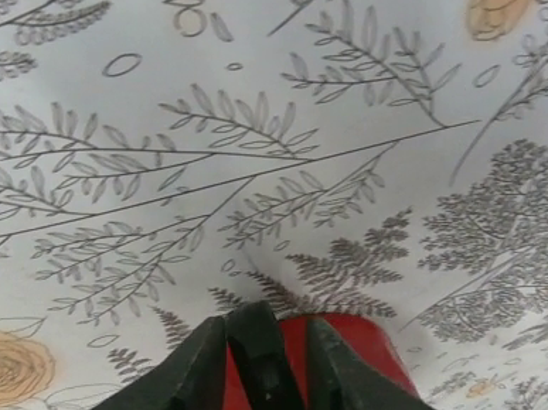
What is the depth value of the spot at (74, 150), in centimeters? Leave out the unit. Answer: 12.6
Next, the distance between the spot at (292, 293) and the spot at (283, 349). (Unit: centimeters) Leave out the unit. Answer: 2.5
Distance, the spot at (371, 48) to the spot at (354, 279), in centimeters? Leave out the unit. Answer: 8.1
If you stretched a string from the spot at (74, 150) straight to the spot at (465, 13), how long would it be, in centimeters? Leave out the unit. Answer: 9.5
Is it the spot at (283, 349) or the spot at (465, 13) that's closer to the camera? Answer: spot at (465, 13)
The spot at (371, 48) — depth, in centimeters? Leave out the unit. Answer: 13.2
